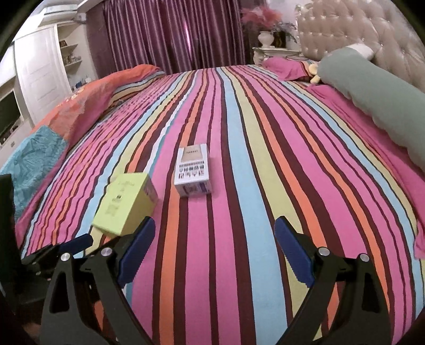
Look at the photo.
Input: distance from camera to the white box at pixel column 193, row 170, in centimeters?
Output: 21.9 centimeters
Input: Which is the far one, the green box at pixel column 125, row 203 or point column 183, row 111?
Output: Point column 183, row 111
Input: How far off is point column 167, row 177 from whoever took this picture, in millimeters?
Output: 259 millimeters
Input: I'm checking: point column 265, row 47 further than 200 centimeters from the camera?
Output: Nope
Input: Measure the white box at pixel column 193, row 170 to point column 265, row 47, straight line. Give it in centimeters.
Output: 185.2 centimeters
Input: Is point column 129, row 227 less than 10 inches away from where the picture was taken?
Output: Yep
